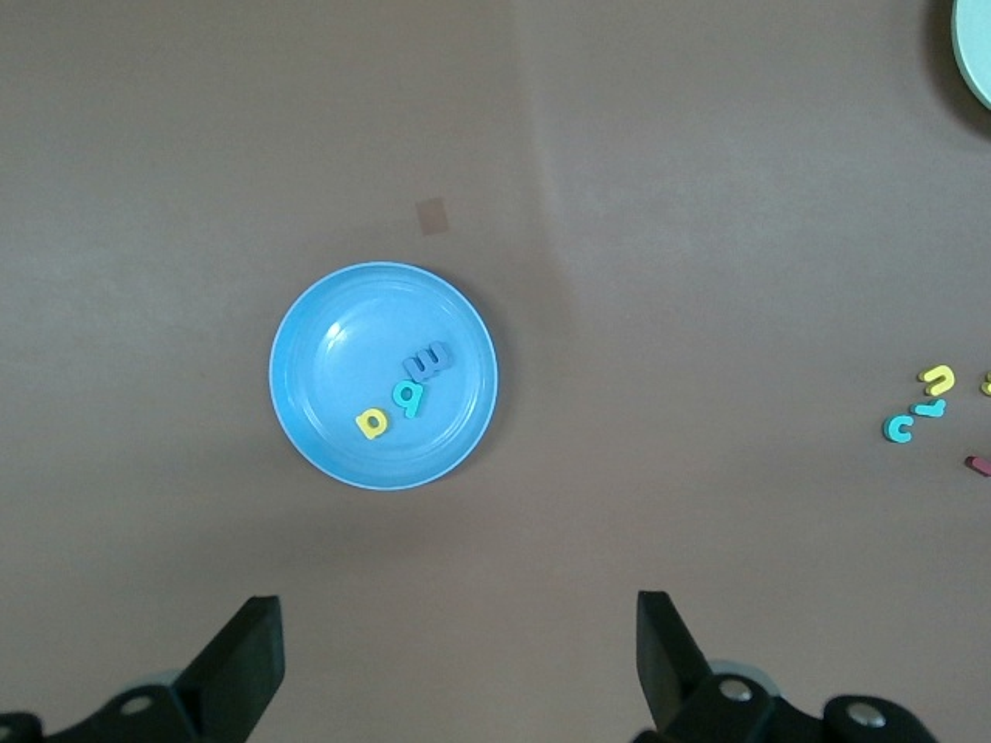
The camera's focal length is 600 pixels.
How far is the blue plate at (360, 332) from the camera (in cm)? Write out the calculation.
Physical span: about 19.8 cm
Edge pixels: (383, 263), (383, 489)
Span in pixels = 489 - 263 = 226 px
Depth = focal length * physical span / span in pixels = 600 * 19.8 / 226 = 52.6 cm
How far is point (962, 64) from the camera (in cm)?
48.2
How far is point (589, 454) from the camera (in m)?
0.547
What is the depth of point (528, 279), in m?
0.531
